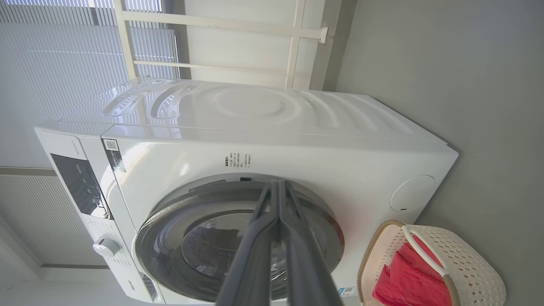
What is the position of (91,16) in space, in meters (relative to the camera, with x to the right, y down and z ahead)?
(-0.804, -0.605, 0.869)

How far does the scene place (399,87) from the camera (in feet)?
1.991

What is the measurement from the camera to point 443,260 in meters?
0.290

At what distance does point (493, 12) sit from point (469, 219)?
1.287 feet

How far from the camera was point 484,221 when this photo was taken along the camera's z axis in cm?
35.9

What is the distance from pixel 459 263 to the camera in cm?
29.1

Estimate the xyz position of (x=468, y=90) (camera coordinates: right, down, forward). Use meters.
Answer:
(0.401, -0.125, 0.402)

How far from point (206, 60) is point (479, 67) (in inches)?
39.35

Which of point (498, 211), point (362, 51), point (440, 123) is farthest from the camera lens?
point (362, 51)

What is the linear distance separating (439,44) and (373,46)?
0.304m

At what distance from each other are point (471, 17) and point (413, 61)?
0.546ft

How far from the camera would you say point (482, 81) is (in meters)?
0.375

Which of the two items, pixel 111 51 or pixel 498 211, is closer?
pixel 498 211

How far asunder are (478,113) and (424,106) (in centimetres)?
13.3

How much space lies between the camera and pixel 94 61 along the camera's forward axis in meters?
0.947

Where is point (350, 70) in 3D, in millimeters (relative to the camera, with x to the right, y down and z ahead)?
(347, -357, 896)

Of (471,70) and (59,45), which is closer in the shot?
(471,70)

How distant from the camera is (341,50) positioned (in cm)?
97.3

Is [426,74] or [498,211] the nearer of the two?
[498,211]

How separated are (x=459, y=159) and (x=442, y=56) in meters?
0.244

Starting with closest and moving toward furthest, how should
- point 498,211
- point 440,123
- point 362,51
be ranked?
point 498,211 < point 440,123 < point 362,51

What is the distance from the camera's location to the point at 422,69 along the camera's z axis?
0.524m

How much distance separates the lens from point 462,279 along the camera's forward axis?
0.893 feet
